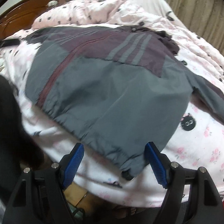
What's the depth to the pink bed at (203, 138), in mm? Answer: 121 mm
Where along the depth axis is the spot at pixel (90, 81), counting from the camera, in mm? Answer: 143 mm
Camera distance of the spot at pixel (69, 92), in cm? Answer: 14.4 cm
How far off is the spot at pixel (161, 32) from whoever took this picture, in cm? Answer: 31.9 cm
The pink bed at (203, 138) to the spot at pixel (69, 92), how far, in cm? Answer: 22.4 cm
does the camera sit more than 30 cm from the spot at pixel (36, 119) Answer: no
